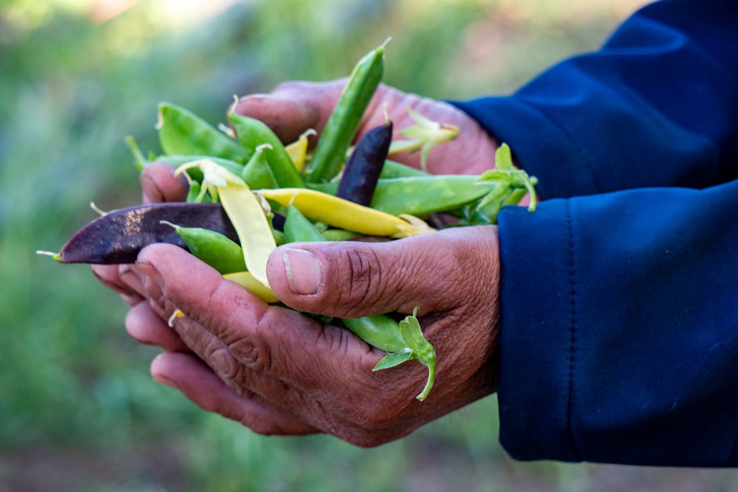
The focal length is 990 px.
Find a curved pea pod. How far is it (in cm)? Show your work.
Position in the image: (422, 193)
Opposite edges: (310, 188), (496, 185)
Apparent span = sqrt((496 - 310)^2 + (188 - 185)^2) = 186 px
Physical span ≈ 7.6 cm
Depth = focal length * physical span / apparent span = 990 * 7.6 / 186 = 40.5 cm
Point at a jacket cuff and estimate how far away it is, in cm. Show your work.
Position in the image: (537, 332)
Opposite edges: (537, 458), (539, 204)
Apparent span = sqrt((539 - 537)^2 + (458 - 204)^2) = 254 px
Physical span ≈ 9.3 cm
Depth = focal length * physical span / apparent span = 990 * 9.3 / 254 = 36.2 cm
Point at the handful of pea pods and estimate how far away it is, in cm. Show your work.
Position in the image: (304, 199)
Opposite edges: (54, 254), (533, 195)
Apparent span = sqrt((533 - 54)^2 + (254 - 195)^2) = 483 px
Physical span ≈ 19.3 cm
Depth = focal length * physical span / apparent span = 990 * 19.3 / 483 = 39.6 cm
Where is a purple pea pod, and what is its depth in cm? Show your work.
Position in the image: (140, 231)
Opposite edges: (54, 256), (224, 212)
Apparent span = sqrt((224 - 54)^2 + (256 - 212)^2) = 176 px
Physical span ≈ 6.6 cm
Depth = focal length * physical span / apparent span = 990 * 6.6 / 176 = 37.1 cm
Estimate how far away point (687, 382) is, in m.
0.35
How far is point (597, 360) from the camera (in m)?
0.36
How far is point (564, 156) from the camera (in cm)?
45.7
